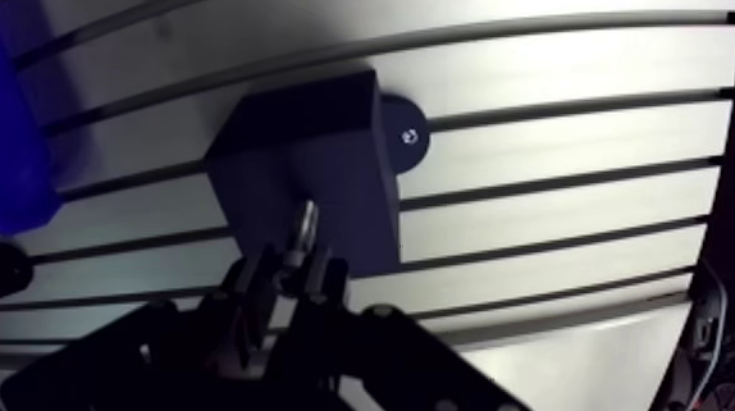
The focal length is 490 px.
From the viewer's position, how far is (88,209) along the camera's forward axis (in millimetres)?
306

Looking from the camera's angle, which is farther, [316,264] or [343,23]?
[343,23]

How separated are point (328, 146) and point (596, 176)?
0.602ft

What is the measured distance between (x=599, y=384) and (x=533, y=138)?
0.265 meters

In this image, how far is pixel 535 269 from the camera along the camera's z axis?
32.6 centimetres

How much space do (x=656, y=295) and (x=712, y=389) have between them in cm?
217.3

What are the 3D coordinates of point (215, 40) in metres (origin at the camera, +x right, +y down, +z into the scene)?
(-0.080, -0.087, 0.240)

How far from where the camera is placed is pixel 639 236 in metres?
0.309

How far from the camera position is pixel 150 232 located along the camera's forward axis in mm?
315

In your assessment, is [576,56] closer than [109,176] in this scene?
Yes

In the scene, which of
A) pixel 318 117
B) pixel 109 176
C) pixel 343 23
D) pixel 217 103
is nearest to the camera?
pixel 318 117

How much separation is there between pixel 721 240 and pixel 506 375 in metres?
1.659

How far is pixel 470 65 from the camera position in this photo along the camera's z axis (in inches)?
9.71

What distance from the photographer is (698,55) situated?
0.231 meters

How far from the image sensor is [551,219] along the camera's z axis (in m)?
0.301

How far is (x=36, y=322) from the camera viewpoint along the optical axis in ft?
1.259

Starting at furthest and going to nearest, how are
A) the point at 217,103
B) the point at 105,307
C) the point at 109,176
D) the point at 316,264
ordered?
the point at 105,307 → the point at 109,176 → the point at 217,103 → the point at 316,264

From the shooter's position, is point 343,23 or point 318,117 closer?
point 318,117

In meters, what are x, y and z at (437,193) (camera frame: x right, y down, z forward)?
(0.043, -0.007, 0.301)

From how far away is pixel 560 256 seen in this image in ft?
1.048

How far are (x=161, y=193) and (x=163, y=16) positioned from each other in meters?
0.117

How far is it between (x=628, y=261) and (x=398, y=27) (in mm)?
234

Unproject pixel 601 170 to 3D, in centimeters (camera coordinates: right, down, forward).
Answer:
(14.4, -2.2, 27.9)
